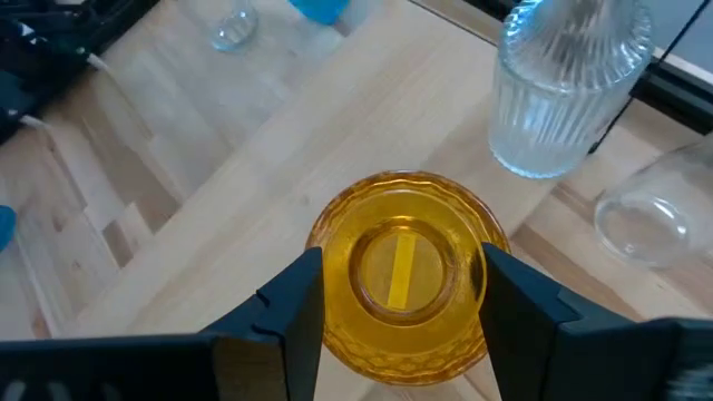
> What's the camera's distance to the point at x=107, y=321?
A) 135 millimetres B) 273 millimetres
B) 273 millimetres
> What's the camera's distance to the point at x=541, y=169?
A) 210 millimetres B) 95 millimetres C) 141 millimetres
A) 210 millimetres
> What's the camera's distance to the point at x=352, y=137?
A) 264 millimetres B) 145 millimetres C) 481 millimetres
A) 264 millimetres
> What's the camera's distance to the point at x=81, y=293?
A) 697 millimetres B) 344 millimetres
B) 344 millimetres
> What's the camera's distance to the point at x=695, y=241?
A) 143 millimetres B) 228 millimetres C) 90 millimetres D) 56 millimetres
B) 228 millimetres
